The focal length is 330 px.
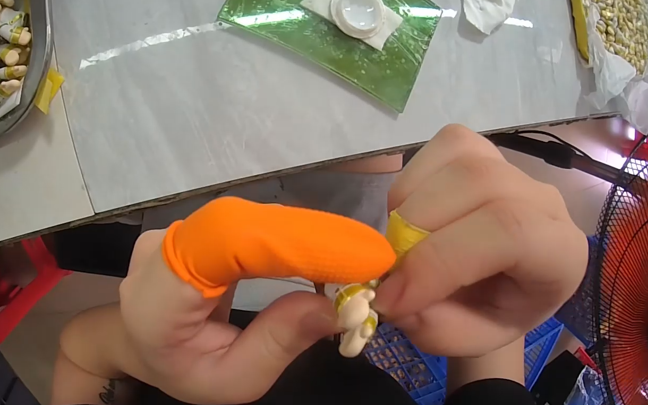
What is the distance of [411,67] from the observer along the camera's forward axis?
0.16 meters

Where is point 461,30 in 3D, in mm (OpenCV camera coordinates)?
(87, -104, 168)

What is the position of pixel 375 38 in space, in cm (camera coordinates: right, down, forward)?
(2.8, -8.2, 14.9)

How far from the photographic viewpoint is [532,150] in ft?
1.91

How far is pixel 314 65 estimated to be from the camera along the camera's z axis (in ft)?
0.49

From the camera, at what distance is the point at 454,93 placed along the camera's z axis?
0.18 m

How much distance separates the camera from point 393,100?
0.17 metres

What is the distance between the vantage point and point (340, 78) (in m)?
0.16

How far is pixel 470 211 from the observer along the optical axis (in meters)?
0.08

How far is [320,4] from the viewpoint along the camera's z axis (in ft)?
0.44

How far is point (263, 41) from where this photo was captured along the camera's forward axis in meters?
0.14
